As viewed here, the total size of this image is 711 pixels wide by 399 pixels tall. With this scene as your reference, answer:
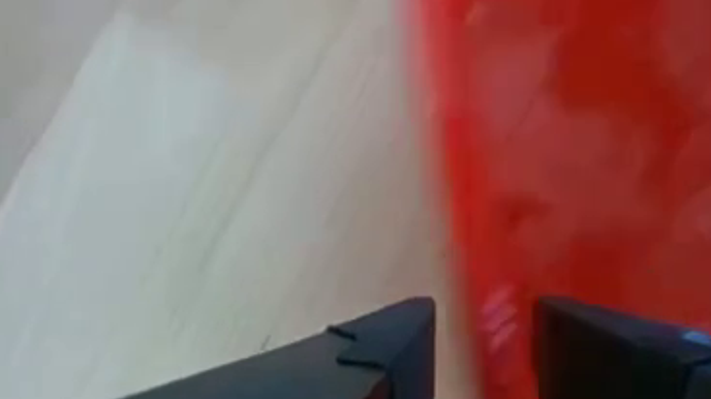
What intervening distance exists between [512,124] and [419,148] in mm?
23

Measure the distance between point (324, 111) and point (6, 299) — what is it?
85 millimetres

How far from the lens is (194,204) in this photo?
0.497ft

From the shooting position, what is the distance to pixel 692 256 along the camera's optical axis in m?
0.144

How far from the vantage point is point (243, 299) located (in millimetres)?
151

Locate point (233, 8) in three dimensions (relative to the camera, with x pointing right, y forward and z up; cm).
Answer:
(-2.8, 15.2, 4.5)

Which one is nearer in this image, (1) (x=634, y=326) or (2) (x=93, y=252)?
(1) (x=634, y=326)

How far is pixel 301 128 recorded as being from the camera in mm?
151

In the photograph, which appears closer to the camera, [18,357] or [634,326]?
[634,326]

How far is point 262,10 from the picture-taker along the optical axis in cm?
15.2

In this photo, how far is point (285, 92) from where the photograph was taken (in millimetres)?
152

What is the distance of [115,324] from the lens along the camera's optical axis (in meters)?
0.152

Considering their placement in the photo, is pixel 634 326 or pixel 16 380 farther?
pixel 16 380

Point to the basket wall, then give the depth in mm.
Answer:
[496, 258], 146 mm

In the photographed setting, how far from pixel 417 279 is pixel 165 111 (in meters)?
0.071

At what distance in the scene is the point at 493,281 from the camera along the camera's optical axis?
146 millimetres

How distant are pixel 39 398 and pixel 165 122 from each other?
71mm

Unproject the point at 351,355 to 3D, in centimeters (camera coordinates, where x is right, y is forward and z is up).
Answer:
(0.0, 6.8, -1.7)
